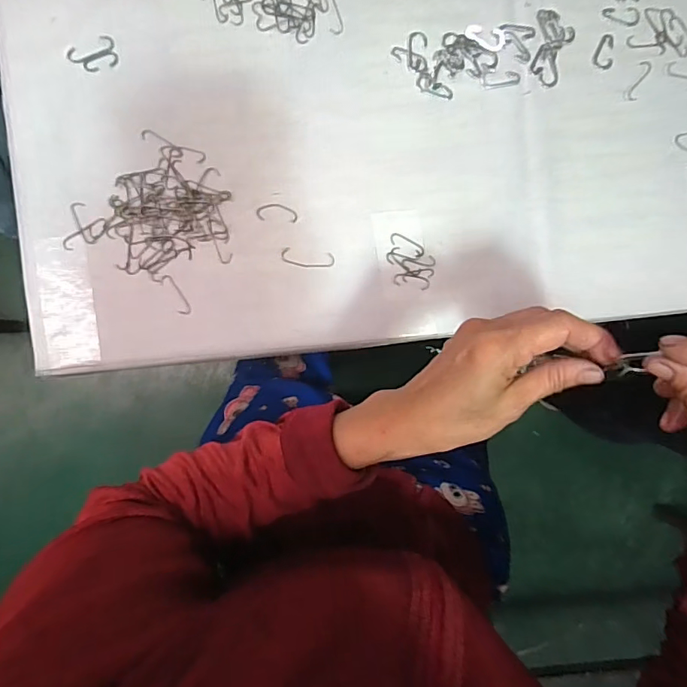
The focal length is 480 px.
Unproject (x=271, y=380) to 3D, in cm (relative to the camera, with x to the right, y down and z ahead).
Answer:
(-8.9, 4.6, 59.5)

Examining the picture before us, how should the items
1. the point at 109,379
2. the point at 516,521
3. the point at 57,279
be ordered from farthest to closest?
the point at 516,521
the point at 109,379
the point at 57,279

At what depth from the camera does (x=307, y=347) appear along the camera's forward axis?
0.464 metres

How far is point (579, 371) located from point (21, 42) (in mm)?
543

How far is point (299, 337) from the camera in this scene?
0.461m

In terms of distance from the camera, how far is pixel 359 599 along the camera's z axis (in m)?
0.267

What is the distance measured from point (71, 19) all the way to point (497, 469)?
1.304 metres

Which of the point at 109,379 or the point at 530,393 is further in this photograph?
the point at 109,379

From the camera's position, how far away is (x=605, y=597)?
129.7 centimetres

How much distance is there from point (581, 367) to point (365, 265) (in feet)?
0.772

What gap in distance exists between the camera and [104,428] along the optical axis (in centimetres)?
125.6

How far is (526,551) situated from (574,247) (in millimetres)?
1144

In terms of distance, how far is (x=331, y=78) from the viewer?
1.480 ft

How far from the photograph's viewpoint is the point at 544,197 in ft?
1.517

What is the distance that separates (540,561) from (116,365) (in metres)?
1.296

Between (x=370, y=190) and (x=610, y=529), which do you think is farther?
(x=610, y=529)

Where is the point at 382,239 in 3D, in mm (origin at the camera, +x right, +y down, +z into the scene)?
(37, -99, 458)

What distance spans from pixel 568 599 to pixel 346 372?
42.19 inches

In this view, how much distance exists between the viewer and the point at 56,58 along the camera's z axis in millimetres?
440

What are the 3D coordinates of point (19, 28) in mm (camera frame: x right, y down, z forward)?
(-296, -288, 439)

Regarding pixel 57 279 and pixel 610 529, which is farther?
pixel 610 529

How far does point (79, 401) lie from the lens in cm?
123.0

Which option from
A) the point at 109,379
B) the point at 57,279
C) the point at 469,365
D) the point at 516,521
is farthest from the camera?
the point at 516,521
